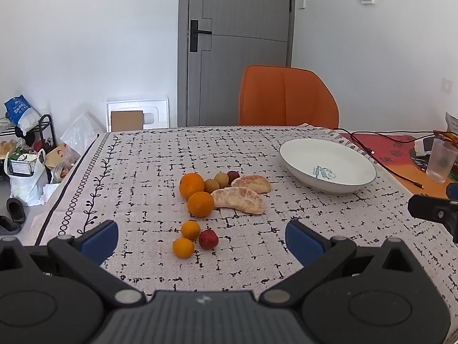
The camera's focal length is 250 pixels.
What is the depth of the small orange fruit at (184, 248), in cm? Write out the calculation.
Actual span ≈ 2.5 cm
Edge pixels: (172, 248), (193, 248)
Span in the image = 193 - 172 = 21 px
Depth = focal length * actual span / span in the image = 250 * 2.5 / 21 = 29.8 cm
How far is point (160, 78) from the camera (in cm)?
176.9
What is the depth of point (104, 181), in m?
0.429
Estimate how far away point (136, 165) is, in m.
0.491
